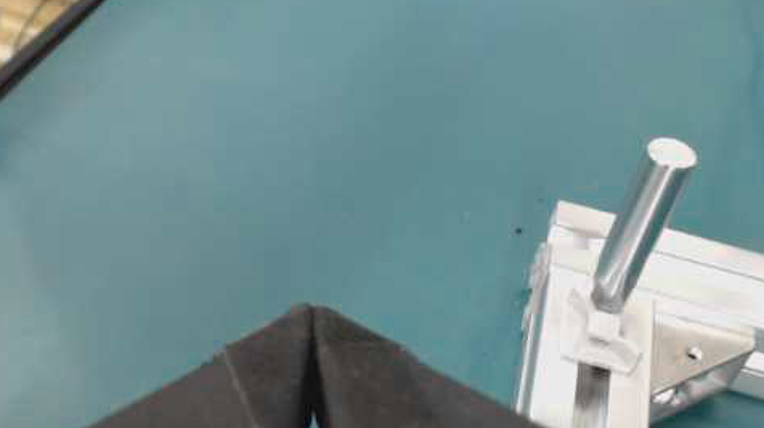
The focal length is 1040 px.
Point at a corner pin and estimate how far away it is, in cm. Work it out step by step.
Location: (646, 217)
Edges: (619, 214), (660, 235)
Size in the image = √((660 - 619)² + (235 - 214)²) = 46 px
Real size ≈ 1.1 cm
Distance from the camera = focal length · real size / size in the image = 1040 · 1.1 / 46 = 24.9 cm
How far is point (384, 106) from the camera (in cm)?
37.4
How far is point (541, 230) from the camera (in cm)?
34.0
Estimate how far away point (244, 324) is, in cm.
29.8
